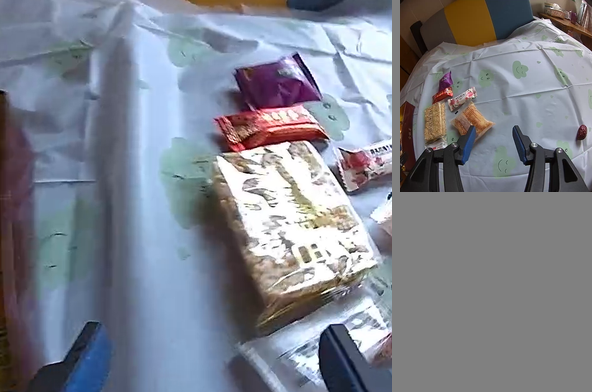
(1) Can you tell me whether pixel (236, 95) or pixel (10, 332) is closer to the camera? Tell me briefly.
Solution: Pixel (10, 332), I think.
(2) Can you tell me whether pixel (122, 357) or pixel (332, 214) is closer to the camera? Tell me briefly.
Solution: Pixel (122, 357), I think.
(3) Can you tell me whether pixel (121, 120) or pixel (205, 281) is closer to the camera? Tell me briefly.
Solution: Pixel (205, 281), I think.
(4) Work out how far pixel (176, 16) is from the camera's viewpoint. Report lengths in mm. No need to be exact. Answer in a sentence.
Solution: I'd say 392 mm.
